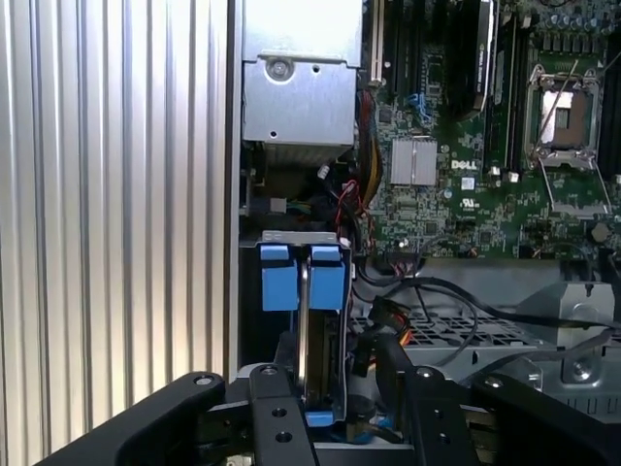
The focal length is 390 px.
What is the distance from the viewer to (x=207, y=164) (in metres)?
0.375

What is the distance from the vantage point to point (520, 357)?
26.8 centimetres

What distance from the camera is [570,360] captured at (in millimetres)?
319

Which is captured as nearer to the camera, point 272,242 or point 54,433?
point 272,242

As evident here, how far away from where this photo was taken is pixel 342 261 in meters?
0.236

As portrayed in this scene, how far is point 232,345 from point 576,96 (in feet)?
1.328

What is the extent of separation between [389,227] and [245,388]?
0.931ft

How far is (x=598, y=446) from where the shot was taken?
8.1 centimetres

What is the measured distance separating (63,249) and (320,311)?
0.924 ft

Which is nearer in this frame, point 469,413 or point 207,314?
point 469,413

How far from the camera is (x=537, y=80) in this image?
375mm

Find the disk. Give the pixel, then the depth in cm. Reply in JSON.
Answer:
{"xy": [308, 331], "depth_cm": 24.1}

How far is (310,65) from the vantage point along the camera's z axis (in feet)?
0.696

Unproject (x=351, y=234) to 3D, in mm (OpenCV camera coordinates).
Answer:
(34, -3, 326)

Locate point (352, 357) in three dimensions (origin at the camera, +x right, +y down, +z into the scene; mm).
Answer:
(27, 78, 249)

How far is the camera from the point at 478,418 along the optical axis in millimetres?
106

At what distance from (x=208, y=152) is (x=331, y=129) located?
0.194 m

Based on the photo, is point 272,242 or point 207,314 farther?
point 207,314
